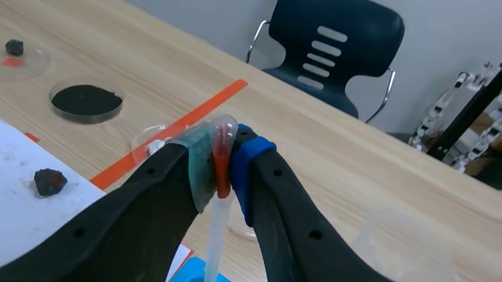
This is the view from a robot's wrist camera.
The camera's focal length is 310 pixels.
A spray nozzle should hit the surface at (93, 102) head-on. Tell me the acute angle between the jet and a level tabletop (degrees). 89
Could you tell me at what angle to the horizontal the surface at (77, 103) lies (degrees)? 1
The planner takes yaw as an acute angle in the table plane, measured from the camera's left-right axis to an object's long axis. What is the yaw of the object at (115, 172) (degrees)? 61
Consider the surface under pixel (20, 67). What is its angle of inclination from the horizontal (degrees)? 0
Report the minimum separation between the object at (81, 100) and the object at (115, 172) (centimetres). 5
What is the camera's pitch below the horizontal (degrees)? 40
